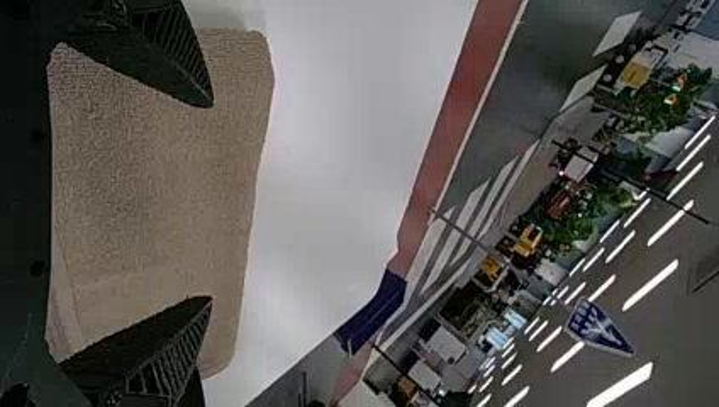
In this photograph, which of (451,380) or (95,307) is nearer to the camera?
(95,307)

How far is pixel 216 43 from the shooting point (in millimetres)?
233

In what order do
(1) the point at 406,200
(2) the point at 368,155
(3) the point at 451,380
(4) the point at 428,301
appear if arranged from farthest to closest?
1. (3) the point at 451,380
2. (4) the point at 428,301
3. (1) the point at 406,200
4. (2) the point at 368,155

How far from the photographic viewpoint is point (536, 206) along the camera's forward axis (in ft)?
29.648

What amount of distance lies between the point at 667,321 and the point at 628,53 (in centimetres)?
528.2

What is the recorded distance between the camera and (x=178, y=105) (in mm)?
242

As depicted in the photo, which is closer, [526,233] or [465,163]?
[465,163]

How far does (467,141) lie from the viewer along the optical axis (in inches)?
136.02

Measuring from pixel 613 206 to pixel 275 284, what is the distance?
34.681 ft

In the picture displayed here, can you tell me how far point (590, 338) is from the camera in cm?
283.5

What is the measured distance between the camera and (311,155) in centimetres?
41.3

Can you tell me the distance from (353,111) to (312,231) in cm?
18.1

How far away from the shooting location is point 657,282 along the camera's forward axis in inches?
207.29

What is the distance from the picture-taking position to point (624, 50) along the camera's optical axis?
23.181 ft

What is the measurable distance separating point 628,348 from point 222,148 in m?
3.550

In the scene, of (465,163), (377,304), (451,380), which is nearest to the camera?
(377,304)

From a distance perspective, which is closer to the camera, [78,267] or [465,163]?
[78,267]

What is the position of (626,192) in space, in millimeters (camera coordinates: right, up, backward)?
(6438, 227, -8777)

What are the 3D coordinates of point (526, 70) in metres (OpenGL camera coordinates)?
(1.623, 1.281, -3.552)

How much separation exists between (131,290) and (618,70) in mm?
8957

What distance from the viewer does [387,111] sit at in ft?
1.575

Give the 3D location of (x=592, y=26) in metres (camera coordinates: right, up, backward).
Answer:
(2.878, 2.172, -4.491)

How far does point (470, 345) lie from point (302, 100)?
29.037 feet
